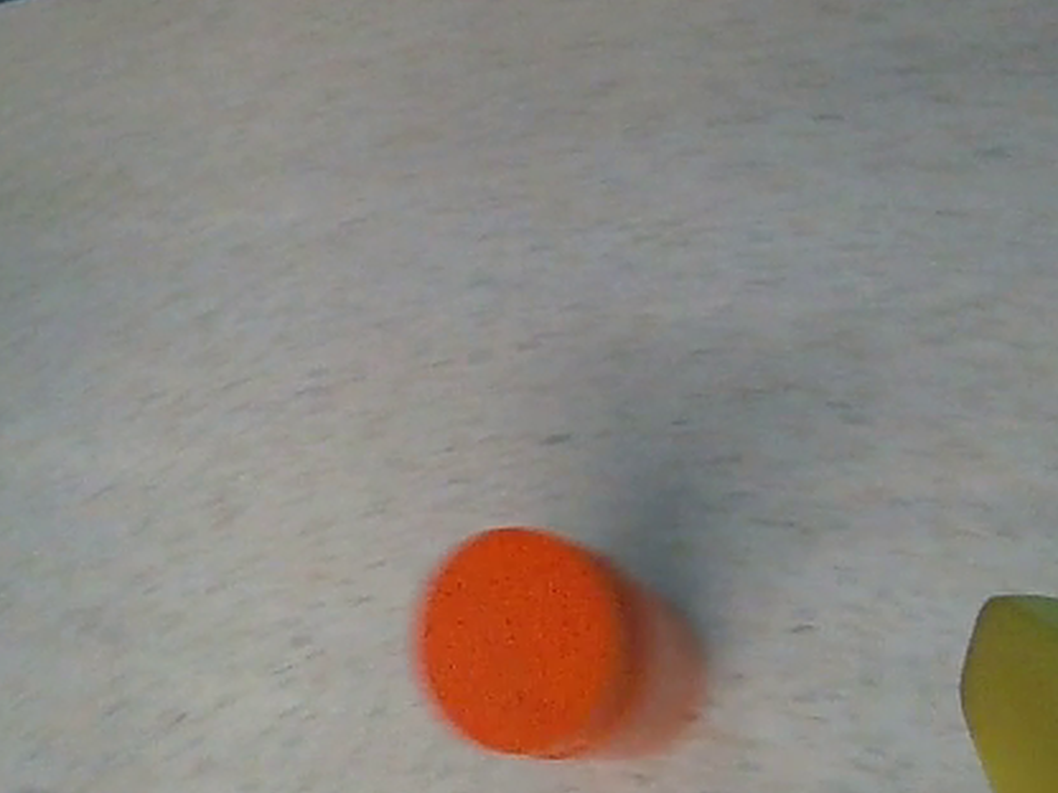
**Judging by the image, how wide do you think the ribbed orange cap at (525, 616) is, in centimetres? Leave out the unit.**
5.1

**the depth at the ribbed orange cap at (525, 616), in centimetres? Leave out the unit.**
22.9

